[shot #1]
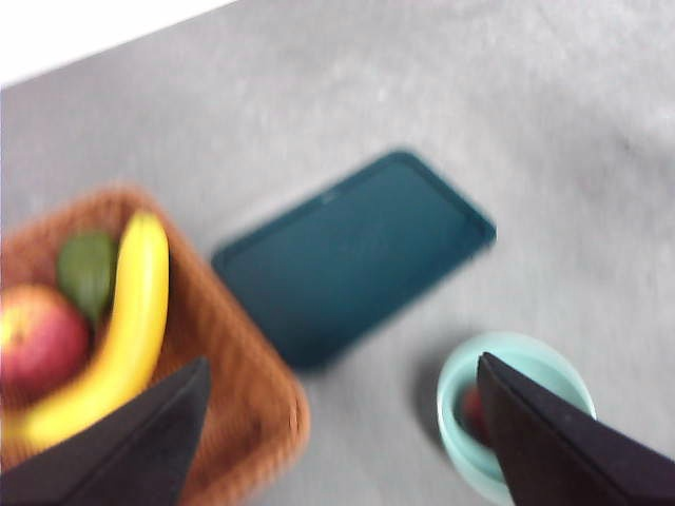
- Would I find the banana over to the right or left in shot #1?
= left
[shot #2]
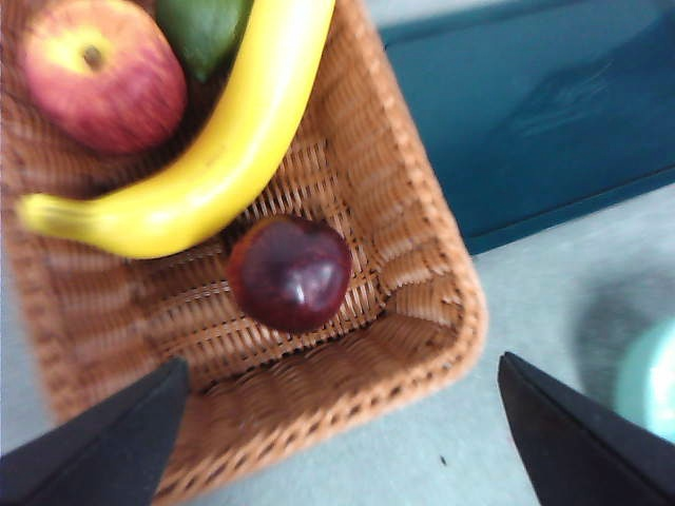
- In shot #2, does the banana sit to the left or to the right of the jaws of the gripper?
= left
